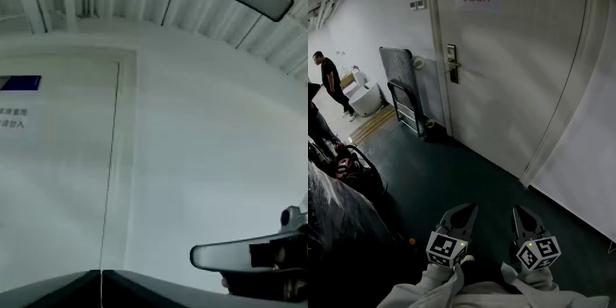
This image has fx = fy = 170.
Is the blue sign seen at (18, 84) less than 170 cm out from the lens? Answer yes or no.
=> Yes.
Figure out whether the point at (66, 73) or the point at (150, 229) is nearer the camera.
=> The point at (150, 229).
Which lies at a shorter distance from the camera: the point at (45, 139) or the point at (84, 98)?
=> The point at (45, 139).
Depth estimate for the point at (157, 225), please.
=> Approximately 79.5 cm.
Distance, the point at (109, 200) to the blue sign seen at (18, 84)?
=> Approximately 86.2 cm.
What depth would a depth sensor at the camera report for the point at (109, 200)?
=> Approximately 76.5 cm.
How far does the point at (29, 65) lie from the point of view of this shot?
=> Approximately 87.0 cm.
